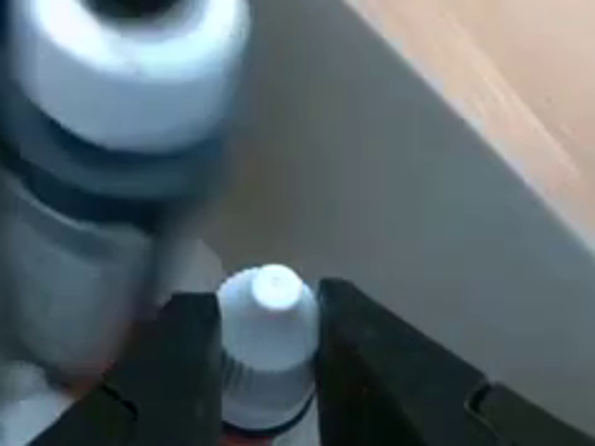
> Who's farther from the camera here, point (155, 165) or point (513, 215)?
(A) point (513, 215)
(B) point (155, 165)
A
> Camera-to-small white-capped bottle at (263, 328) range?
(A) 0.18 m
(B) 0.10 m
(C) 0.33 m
B
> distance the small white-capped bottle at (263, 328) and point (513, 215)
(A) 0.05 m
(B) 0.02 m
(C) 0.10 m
A
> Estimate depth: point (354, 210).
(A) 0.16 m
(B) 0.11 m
A
